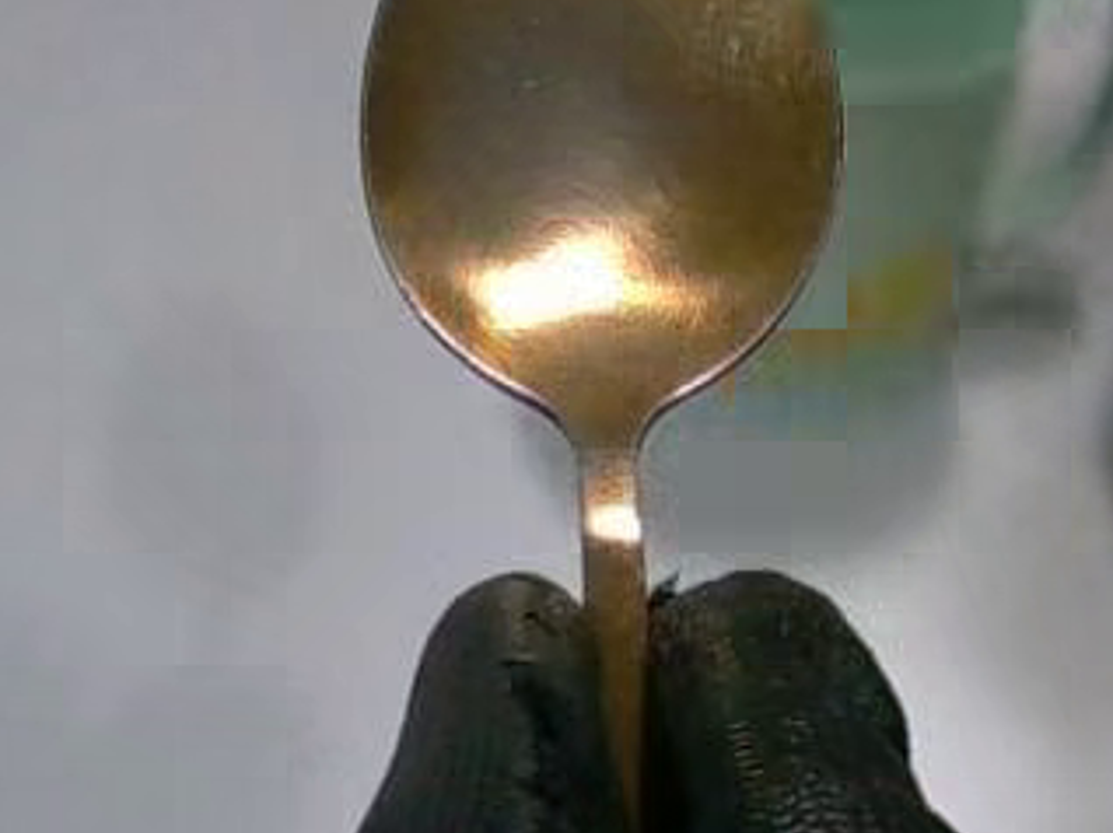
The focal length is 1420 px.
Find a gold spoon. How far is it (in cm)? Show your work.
Position in the image: (600, 78)
Edges: (368, 205), (771, 335)
Size in the image = √((771 − 368)² + (335 − 205)²) = 423 px
Real size ≈ 3.6 cm
Distance from the camera = focal length × real size ÷ size in the image = 1420 × 3.6 ÷ 423 = 12.1 cm
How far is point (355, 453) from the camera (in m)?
0.26
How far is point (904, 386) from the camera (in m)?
0.27
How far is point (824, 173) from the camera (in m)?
0.12
